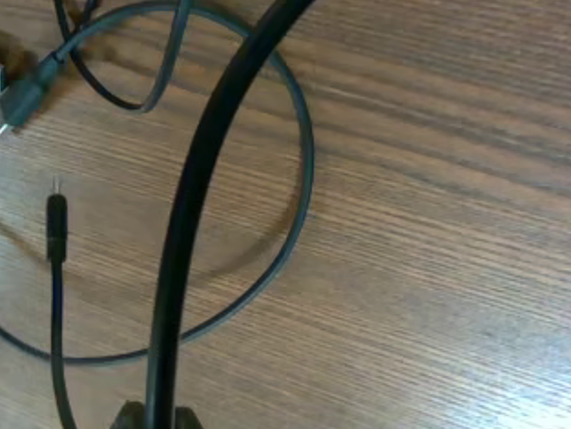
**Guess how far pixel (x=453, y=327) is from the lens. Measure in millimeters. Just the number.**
242

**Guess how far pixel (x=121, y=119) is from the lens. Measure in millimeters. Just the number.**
240

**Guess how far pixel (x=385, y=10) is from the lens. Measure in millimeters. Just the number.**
218

